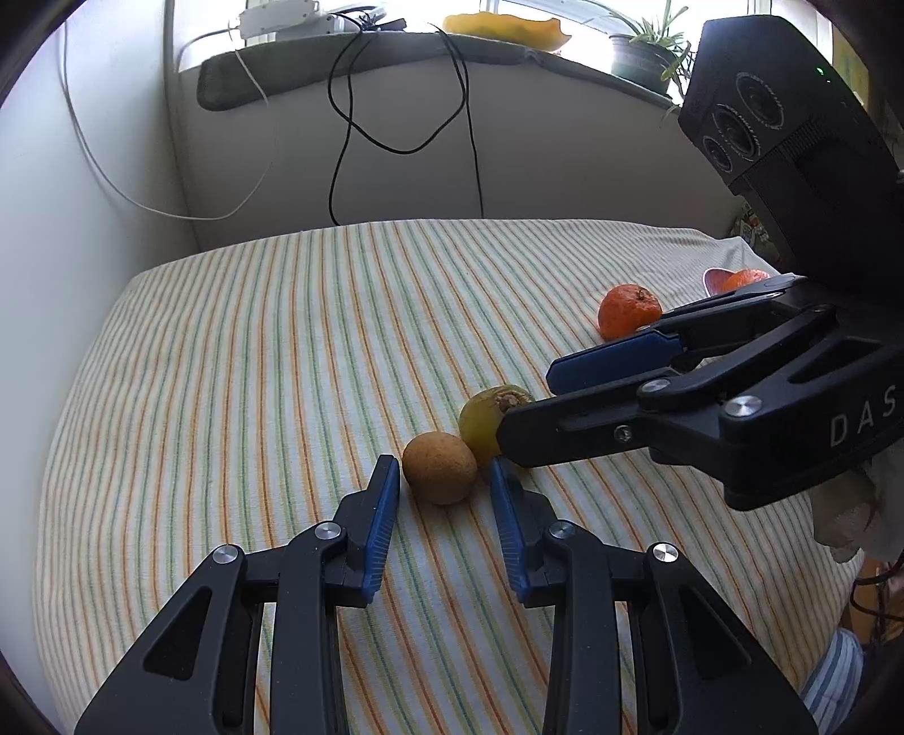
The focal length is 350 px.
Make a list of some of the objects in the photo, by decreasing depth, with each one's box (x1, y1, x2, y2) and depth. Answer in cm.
- green yellow fruit: [458, 384, 533, 468], 12.2 cm
- brown round fruit: [402, 431, 478, 505], 11.2 cm

